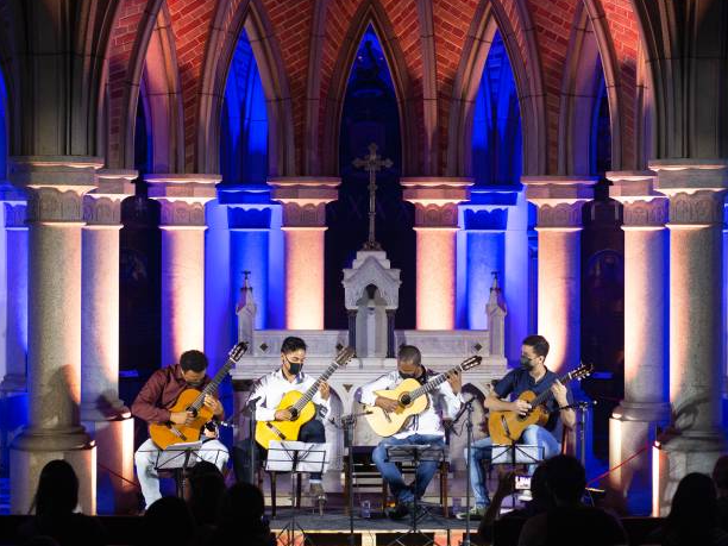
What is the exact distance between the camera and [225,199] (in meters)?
19.3

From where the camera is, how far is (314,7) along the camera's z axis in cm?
1731

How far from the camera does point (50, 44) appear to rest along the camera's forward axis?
463 inches

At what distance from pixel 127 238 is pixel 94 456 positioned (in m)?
8.41

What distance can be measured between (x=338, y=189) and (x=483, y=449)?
24.3 feet

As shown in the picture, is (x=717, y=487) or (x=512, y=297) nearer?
(x=717, y=487)

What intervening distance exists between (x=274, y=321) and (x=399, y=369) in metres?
6.83

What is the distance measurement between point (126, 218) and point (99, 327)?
21.1 feet

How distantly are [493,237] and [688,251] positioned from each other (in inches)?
286

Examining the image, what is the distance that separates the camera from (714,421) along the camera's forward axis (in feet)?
40.2

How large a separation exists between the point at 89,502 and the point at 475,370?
4490 millimetres

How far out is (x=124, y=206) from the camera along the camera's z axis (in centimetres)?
2039

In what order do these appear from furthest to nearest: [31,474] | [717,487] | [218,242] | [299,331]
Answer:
1. [218,242]
2. [299,331]
3. [31,474]
4. [717,487]

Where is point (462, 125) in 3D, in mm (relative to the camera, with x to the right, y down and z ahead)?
(1072, -1611, 17513)

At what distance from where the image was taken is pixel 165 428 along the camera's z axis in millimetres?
12617

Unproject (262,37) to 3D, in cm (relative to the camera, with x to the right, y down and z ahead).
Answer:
(-110, -254, 1732)

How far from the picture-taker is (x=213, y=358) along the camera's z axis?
1878 cm

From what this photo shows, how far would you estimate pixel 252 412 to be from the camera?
11919 millimetres

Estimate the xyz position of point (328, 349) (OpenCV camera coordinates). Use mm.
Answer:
(-337, 731, 15475)

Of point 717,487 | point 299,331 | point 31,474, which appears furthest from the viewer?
point 299,331

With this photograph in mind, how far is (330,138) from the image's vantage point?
17732 mm

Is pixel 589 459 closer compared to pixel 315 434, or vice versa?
pixel 315 434

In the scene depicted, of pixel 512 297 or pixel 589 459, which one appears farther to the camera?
pixel 512 297
